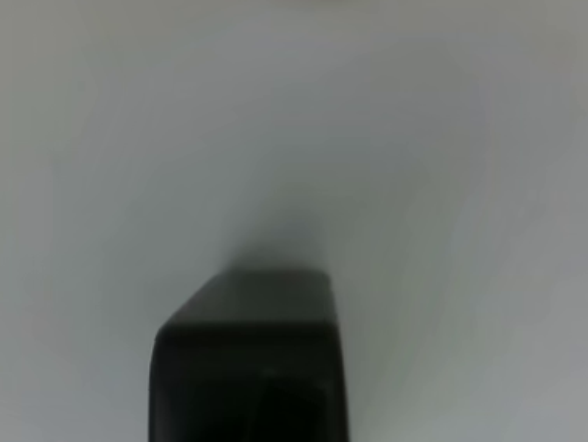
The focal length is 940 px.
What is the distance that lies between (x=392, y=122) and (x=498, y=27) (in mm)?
34

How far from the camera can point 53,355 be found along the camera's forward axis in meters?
0.246

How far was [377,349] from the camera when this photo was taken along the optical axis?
0.796 feet

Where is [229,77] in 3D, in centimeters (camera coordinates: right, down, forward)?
(-1.6, -3.6, 24.1)

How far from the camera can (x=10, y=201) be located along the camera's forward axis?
0.802 ft

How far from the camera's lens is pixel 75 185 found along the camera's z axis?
9.59 inches

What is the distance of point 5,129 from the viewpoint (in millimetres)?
244

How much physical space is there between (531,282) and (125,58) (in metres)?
0.117

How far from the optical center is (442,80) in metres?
0.239

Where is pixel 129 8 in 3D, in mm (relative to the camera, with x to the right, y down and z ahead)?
(-41, -53, 241)

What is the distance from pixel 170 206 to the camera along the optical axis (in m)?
0.243

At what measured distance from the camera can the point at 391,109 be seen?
0.786ft

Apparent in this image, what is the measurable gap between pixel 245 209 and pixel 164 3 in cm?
5.5

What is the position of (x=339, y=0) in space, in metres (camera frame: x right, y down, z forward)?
(0.011, -0.055, 0.239)

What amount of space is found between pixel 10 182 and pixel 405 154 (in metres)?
0.102

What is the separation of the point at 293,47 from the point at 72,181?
0.066 meters

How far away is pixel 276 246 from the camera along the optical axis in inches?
9.54

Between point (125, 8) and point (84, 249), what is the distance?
0.062 metres
